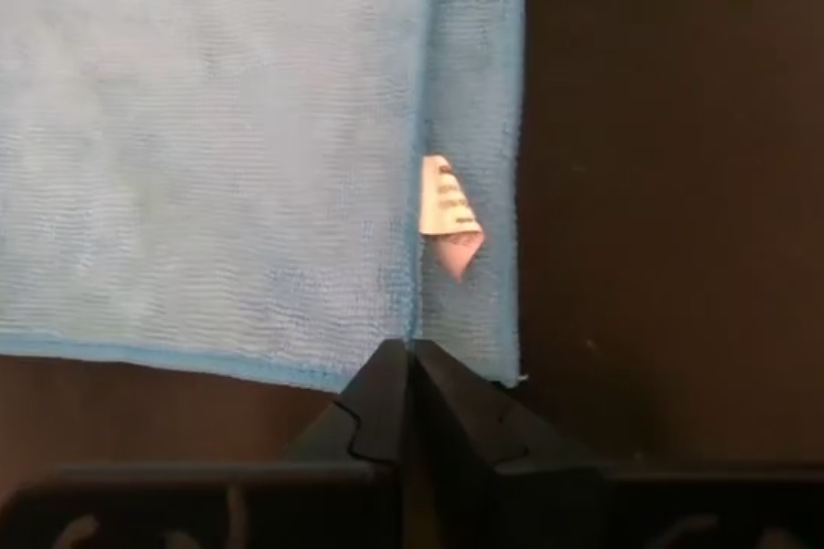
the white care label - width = 0.6 in
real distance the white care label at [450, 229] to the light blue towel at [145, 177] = 3.5 in
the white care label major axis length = 1.1 in
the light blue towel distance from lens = 5.6 in
